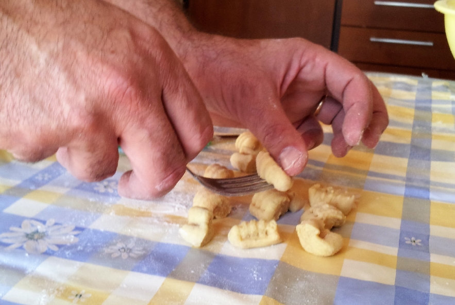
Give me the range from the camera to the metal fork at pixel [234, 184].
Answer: Its depth is about 465 millimetres.
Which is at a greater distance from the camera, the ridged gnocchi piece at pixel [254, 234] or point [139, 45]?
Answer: That's the ridged gnocchi piece at pixel [254, 234].
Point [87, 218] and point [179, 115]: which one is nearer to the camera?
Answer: Point [179, 115] is nearer the lens.
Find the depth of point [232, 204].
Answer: I'd say 499 millimetres.
